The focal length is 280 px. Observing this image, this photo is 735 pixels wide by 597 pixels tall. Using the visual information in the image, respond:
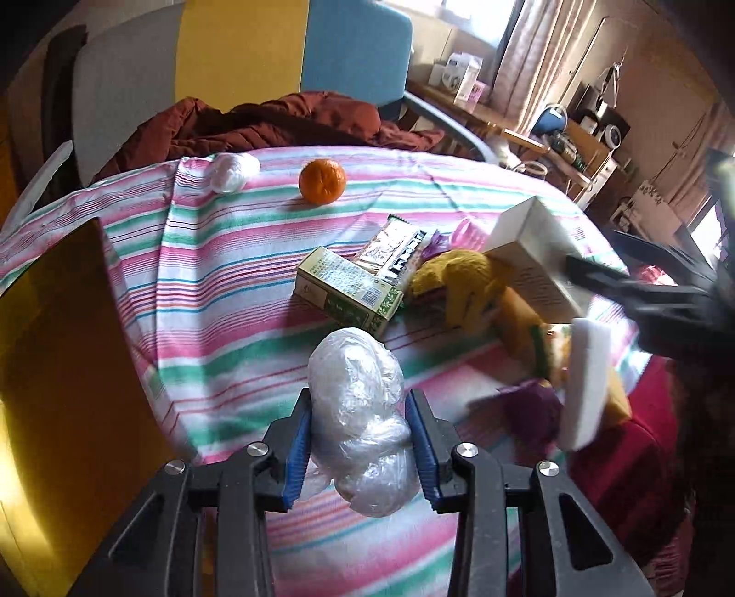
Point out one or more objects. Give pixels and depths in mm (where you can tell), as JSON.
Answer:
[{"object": "snack packet", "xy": [395, 253], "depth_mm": 237}, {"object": "yellow cloth", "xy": [460, 285], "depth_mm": 198}, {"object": "green carton", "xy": [345, 290], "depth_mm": 185}, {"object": "small white ball", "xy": [232, 172], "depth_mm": 237}, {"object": "gold tin box", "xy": [60, 368]}, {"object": "beige box", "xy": [528, 257], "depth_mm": 166}]

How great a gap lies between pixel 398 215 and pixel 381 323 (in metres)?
0.17

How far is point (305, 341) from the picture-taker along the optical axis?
193 mm

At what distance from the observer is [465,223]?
220 mm

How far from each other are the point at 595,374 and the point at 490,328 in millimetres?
110

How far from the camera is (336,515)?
0.445 ft

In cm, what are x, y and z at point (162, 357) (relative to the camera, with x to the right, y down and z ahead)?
(-13.8, 2.5, 16.0)

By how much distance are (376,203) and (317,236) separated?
96 millimetres

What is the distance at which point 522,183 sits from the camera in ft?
1.67

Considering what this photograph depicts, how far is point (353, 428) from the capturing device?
97mm

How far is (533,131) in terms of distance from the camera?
1263 millimetres

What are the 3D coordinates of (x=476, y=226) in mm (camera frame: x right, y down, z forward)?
(98, -80, 216)

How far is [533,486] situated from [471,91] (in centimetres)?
147.2

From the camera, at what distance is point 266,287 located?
0.688 ft

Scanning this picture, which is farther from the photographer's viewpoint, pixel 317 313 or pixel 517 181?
pixel 517 181

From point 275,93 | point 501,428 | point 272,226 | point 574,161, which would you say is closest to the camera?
point 501,428

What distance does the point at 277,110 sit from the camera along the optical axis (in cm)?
37.8

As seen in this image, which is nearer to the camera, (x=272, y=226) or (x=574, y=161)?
(x=272, y=226)
